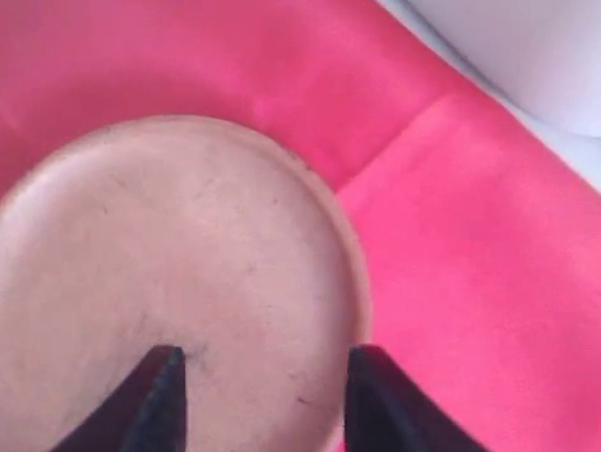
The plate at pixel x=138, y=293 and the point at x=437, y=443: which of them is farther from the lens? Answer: the plate at pixel x=138, y=293
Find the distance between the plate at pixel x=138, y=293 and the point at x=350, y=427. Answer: about 129 mm
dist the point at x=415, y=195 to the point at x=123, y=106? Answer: about 119 mm
